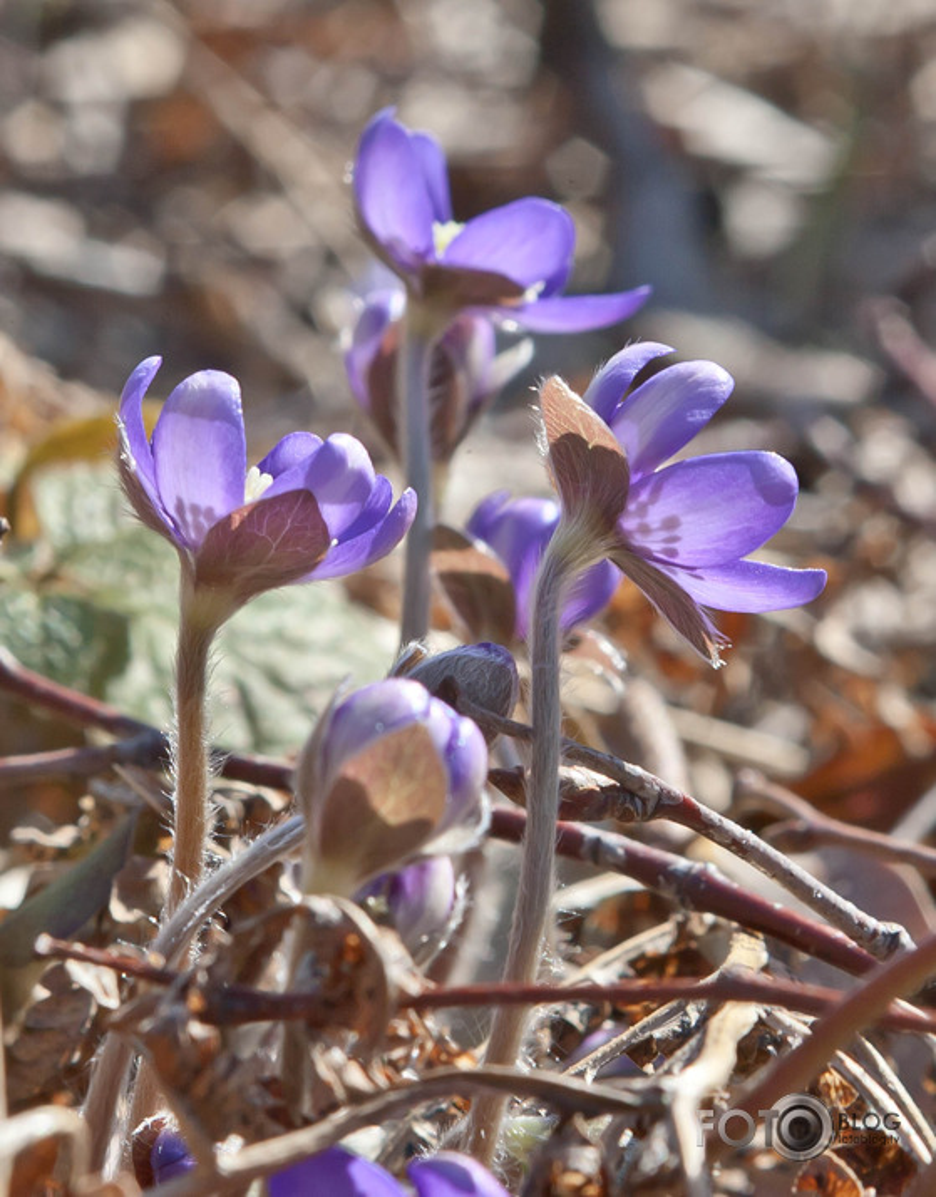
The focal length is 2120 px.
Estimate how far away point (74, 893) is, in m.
0.201
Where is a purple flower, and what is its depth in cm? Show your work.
Pixel: (678, 498)
Edge pixels: (598, 374), (756, 608)
Span in the image = √((756 - 598)² + (608 - 374)²) = 282 px
Physical span ≈ 2.4 cm
Depth = focal length · physical span / span in the image = 2120 · 2.4 / 282 = 18.0 cm
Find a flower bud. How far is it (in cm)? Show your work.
Pixel: (387, 784)
Edge pixels: (305, 888), (449, 707)
Span in the image = √((449 - 305)² + (888 - 707)²) = 231 px
Physical span ≈ 1.7 cm
Depth = focal length · physical span / span in the image = 2120 · 1.7 / 231 = 15.6 cm
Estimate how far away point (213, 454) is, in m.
0.171
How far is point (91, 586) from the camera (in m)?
0.273
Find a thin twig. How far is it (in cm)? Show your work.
Pixel: (717, 832)
Edge pixels: (466, 702), (911, 946)
Span in the image = √((911 - 466)² + (946 - 702)²) = 508 px
Physical span ≈ 4.4 cm
Depth = focal length · physical span / span in the image = 2120 · 4.4 / 508 = 18.4 cm
